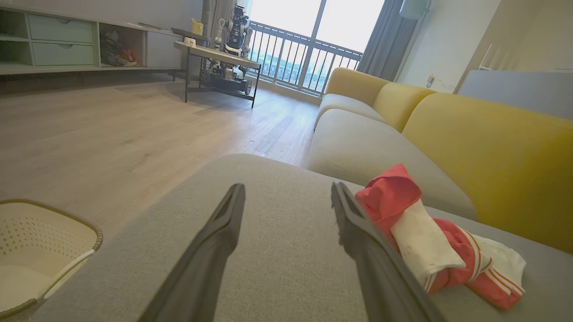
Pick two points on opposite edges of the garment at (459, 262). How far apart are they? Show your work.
Real span ≈ 23.9 cm
Edge pixels: (363, 189), (513, 303)
Apparent span = √((513 - 363)² + (303 - 189)²) = 188 px
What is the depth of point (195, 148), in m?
1.183
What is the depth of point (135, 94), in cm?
168.7
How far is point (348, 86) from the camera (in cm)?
236.6
